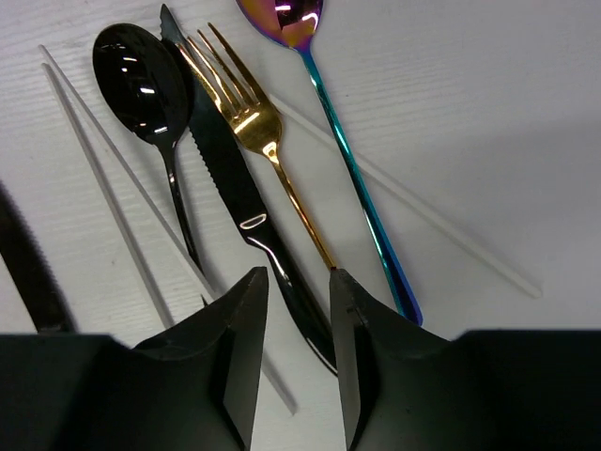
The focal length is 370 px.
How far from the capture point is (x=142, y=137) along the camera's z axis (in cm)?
17.6

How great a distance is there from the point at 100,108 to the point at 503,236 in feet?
0.718

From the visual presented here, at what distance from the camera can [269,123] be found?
0.179m

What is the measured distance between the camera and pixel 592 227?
0.197m

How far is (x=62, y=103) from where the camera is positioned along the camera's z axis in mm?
178

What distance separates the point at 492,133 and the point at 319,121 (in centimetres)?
8.7

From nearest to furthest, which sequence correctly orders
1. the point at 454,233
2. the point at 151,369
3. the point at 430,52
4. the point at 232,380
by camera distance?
the point at 151,369 < the point at 232,380 < the point at 430,52 < the point at 454,233

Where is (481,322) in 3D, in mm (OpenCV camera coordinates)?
(107, 57, 212)

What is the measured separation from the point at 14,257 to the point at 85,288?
0.132 ft

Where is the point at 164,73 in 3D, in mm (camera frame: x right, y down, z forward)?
(-58, -66, 161)

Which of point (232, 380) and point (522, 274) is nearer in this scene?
point (232, 380)

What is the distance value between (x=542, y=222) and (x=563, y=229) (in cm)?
1.3

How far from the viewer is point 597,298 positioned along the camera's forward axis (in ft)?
0.683

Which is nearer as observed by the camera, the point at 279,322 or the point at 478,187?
the point at 478,187

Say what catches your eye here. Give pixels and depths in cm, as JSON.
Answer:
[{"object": "black spoon", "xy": [142, 81], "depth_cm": 15.9}, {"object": "black serrated knife", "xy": [229, 178], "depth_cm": 18.8}, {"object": "gold fork", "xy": [249, 117], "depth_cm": 17.8}, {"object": "iridescent spoon", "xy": [346, 157], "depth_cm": 18.5}]

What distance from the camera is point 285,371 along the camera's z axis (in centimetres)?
22.2

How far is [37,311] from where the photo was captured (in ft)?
0.680

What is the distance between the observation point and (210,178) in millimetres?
190
